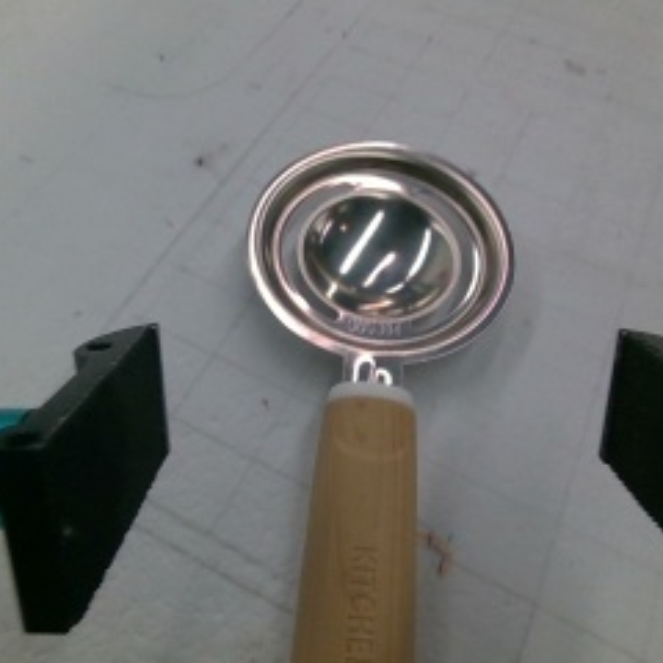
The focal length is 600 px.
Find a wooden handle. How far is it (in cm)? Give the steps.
Location: (357, 598)
Opposite edges: (310, 522), (415, 525)
Apparent size = √((415 - 310)² + (525 - 522)²) = 105 px
True size ≈ 2.1 cm
Depth = focal length × true size / apparent size = 600 × 2.1 / 105 = 12.0 cm
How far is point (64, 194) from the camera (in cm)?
18.5
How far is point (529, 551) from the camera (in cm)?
13.4
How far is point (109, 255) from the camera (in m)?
0.174
